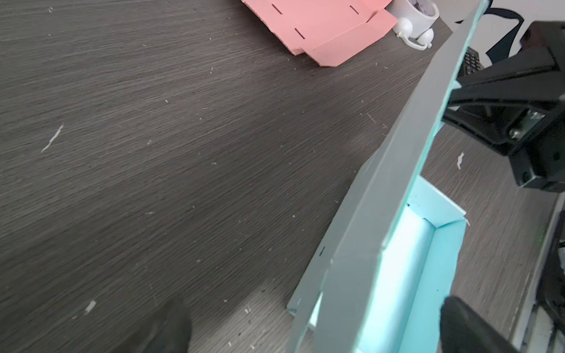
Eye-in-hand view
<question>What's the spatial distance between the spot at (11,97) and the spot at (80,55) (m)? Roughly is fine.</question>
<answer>0.06 metres</answer>
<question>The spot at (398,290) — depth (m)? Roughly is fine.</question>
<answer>0.27 metres</answer>
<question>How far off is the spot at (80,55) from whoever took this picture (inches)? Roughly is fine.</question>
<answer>10 inches</answer>
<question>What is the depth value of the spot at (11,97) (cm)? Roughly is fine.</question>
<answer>23 centimetres</answer>
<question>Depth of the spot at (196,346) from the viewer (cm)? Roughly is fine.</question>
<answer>20 centimetres</answer>
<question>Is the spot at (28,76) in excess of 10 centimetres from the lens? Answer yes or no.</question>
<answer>Yes</answer>
